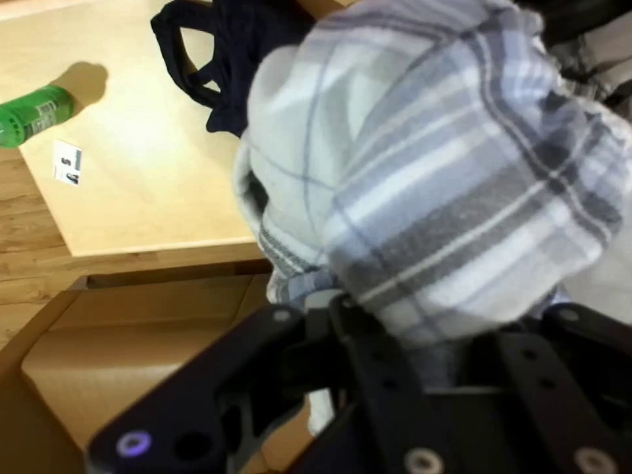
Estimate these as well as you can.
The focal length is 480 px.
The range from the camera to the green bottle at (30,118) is 761mm.
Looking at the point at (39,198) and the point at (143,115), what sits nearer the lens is the point at (143,115).
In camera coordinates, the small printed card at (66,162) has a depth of 929mm.
